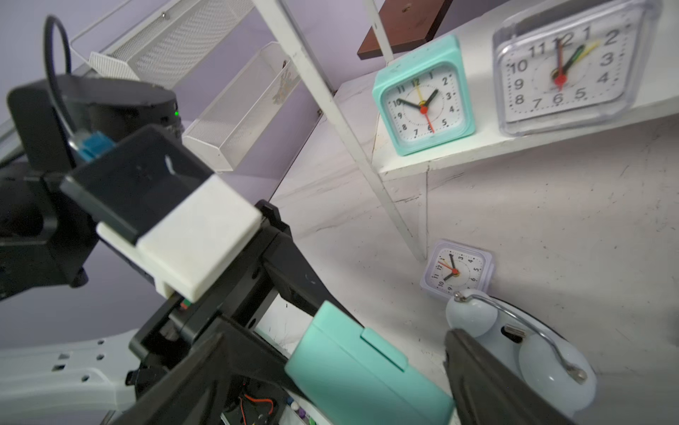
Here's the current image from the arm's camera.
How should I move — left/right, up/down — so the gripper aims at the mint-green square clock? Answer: right 5.8 cm, up 8.1 cm
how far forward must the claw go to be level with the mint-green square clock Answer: 12.0 cm
